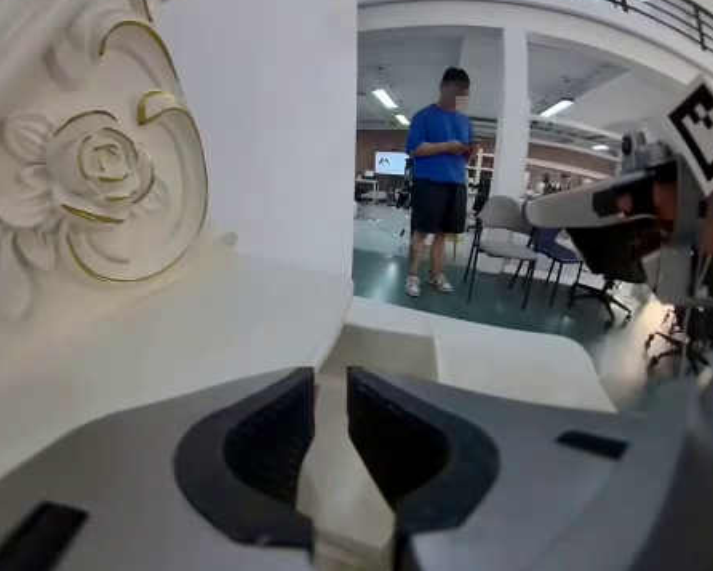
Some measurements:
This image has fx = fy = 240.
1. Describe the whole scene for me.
A dark gripper is held over a piece of white furniture with carved floral decoration and gold trim. Beyond it is a large indoor workspace where someone stands looking down at something in their hands. Chairs, a lit screen and part of a robot arm are also visible.
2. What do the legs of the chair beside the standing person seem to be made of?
Metal
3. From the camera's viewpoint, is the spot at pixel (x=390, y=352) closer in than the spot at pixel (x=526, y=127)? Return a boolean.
true
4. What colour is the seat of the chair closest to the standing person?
Grey
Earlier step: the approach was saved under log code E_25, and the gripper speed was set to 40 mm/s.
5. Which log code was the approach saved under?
The approach was saved under log code E_25.
